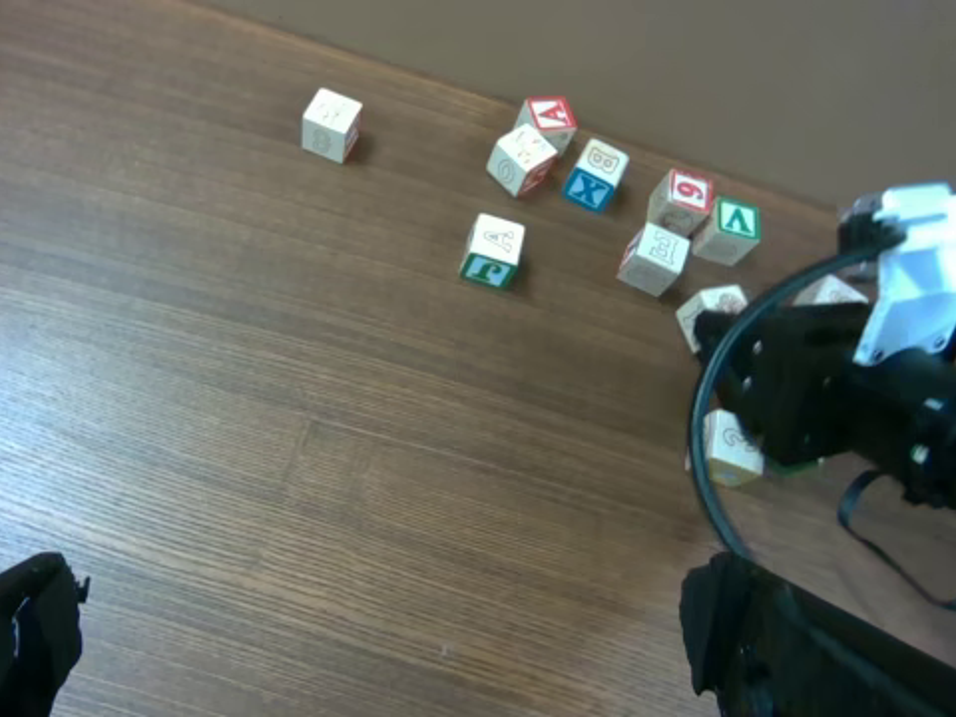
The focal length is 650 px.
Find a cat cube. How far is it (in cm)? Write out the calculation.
Position in the image: (520, 160)
Edges: (498, 182), (542, 138)
Size in pixels = sqrt((542 - 498)^2 + (182 - 138)^2) = 62 px
Actual size: about 3.9 cm
Distance from the camera = focal length * actual size / size in pixels = 650 * 3.9 / 62 = 40.9 cm
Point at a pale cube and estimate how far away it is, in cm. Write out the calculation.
Position in the image: (680, 206)
Edges: (654, 189), (708, 214)
Size in pixels = sqrt((708 - 654)^2 + (214 - 189)^2) = 60 px
Actual size: about 3.9 cm
Distance from the camera = focal length * actual size / size in pixels = 650 * 3.9 / 60 = 42.2 cm
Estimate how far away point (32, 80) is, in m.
0.43
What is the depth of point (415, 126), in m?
0.46
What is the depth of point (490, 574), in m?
0.34
